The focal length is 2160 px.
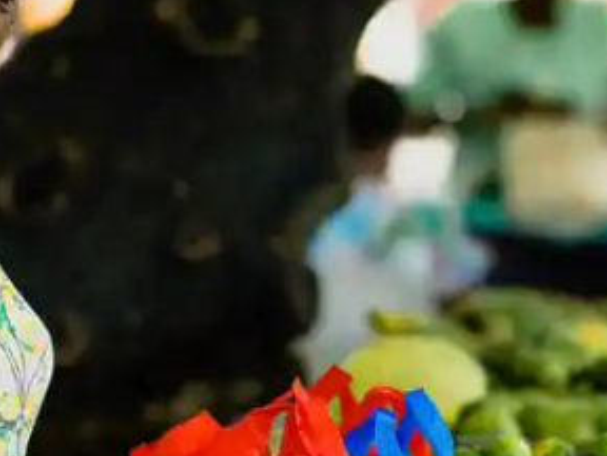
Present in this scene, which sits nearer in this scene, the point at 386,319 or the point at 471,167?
the point at 386,319

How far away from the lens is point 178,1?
5142 mm

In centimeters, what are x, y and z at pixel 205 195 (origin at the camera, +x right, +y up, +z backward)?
(-24, 8, -521)

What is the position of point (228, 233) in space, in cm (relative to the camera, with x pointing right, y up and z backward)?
(-18, -1, -524)

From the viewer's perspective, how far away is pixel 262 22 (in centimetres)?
521

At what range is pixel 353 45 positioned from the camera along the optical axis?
536 centimetres

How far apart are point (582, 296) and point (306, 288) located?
378 centimetres

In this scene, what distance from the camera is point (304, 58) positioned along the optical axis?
17.3 ft

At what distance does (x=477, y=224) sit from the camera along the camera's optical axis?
358 inches

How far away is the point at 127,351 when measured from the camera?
514 centimetres

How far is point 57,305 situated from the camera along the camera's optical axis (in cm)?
507

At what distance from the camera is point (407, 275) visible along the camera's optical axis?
26.4 feet

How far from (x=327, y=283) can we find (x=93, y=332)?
2.51 metres

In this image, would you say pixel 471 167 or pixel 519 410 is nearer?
pixel 519 410

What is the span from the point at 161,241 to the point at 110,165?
0.72 ft

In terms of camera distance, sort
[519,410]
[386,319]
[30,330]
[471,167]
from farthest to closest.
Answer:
[471,167] > [386,319] > [519,410] > [30,330]

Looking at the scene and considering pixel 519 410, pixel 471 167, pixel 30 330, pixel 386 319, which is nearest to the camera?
pixel 30 330

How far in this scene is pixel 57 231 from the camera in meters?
5.10

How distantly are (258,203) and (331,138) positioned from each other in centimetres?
25

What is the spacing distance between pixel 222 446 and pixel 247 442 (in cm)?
4

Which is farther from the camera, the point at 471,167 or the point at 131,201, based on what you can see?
the point at 471,167

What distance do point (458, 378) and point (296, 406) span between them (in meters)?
2.28

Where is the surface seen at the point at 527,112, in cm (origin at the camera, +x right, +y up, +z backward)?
(99, 51, -956)
